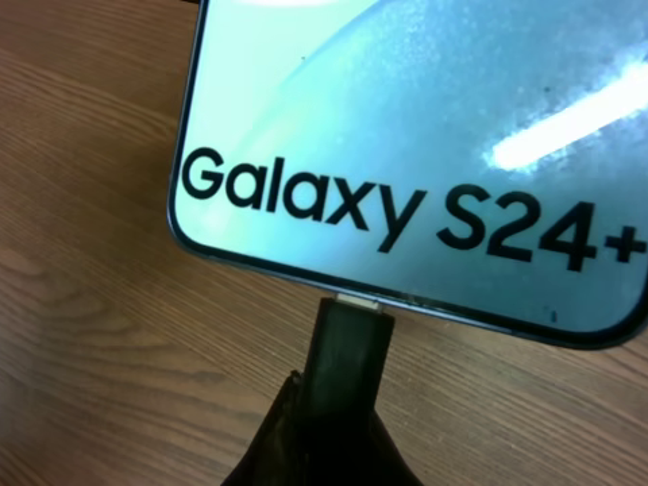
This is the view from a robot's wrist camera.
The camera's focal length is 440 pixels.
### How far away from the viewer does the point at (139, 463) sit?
30.2 cm

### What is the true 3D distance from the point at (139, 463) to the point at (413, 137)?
32.4 cm

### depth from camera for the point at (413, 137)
6.2 cm

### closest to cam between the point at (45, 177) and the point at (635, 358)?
The point at (635, 358)

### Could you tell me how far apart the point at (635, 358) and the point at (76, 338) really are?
38.8 cm

